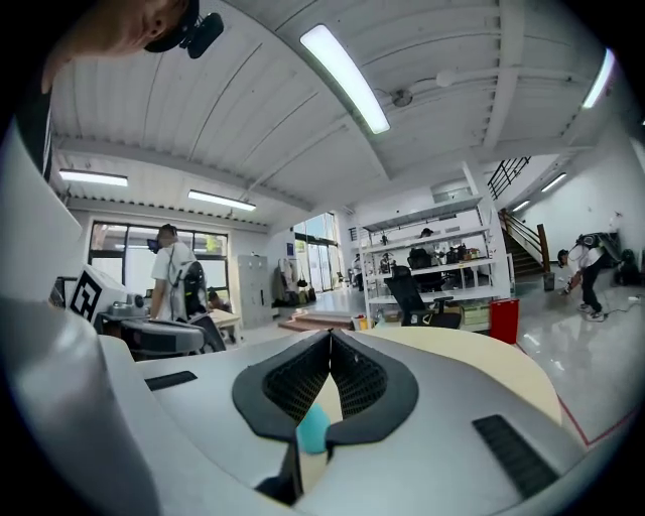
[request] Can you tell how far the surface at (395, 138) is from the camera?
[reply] 1.73 m.
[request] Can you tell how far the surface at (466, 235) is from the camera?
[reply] 1.71 m.
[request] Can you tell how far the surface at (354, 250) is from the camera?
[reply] 5.72 m.
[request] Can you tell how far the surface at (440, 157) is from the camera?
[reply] 1.97 m.
